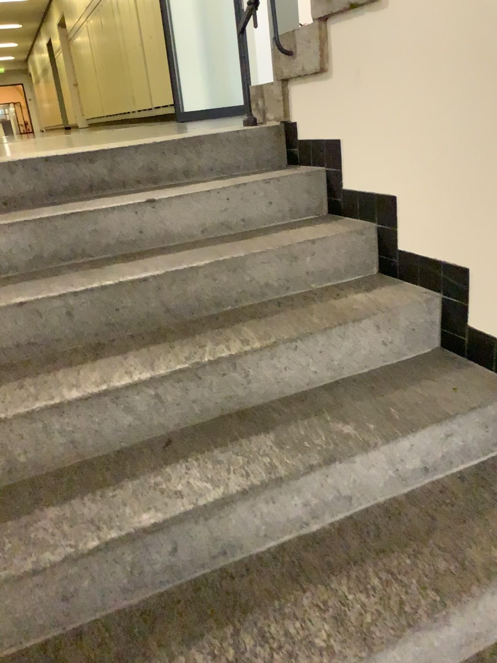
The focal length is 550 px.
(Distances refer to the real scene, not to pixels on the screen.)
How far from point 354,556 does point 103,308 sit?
0.88 metres

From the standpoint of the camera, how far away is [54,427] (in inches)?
48.4

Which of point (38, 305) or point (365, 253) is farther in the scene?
point (365, 253)

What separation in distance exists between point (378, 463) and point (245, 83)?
1.70 meters

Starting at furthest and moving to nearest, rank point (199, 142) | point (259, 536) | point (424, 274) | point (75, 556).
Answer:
point (199, 142) → point (424, 274) → point (259, 536) → point (75, 556)

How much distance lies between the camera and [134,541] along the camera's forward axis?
1.05 meters

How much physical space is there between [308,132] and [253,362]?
104cm

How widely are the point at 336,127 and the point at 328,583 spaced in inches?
55.3

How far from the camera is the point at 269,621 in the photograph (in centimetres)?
101

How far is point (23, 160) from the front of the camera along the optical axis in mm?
1895

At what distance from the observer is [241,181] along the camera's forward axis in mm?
1907

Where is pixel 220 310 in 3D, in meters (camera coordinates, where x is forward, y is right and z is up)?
(1.62, -0.08, 0.04)

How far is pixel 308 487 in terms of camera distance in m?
1.18

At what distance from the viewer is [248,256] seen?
1637 mm

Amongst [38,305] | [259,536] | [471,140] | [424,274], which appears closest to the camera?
[259,536]

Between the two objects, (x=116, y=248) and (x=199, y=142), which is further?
(x=199, y=142)

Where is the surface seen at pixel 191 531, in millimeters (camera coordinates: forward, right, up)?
(1096, -111, -411)

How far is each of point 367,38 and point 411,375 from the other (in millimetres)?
974

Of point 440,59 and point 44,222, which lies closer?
point 440,59

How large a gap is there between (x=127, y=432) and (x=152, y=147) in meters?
1.17

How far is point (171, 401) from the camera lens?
1.33 m

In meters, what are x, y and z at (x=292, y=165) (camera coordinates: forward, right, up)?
(2.13, 0.17, 0.61)

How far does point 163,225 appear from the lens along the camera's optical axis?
1.79 metres
